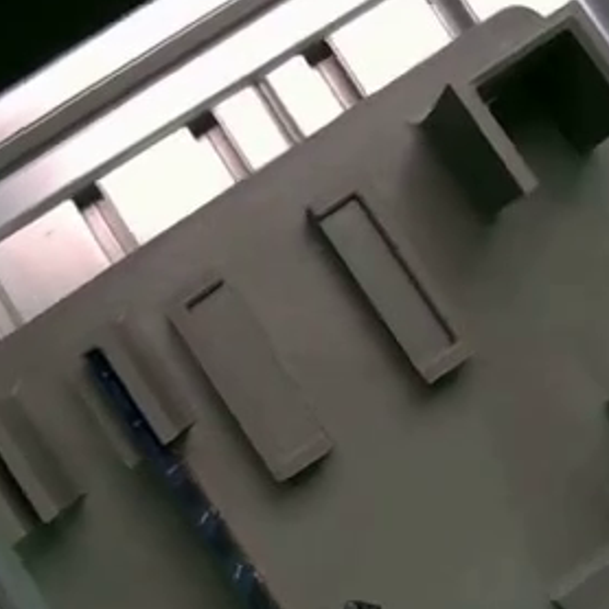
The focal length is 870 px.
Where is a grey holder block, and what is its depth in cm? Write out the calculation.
Location: (217, 327)
Edge pixels: (195, 289), (307, 467)
Size in the image = sqrt((307 - 195)**2 + (467 - 289)**2) = 210 px
Real size ~ 5.6 cm
Distance = focal length * real size / size in the image = 870 * 5.6 / 210 = 23.2 cm
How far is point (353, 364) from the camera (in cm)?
24.2
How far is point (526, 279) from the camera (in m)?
0.24
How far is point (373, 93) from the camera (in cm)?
24.7
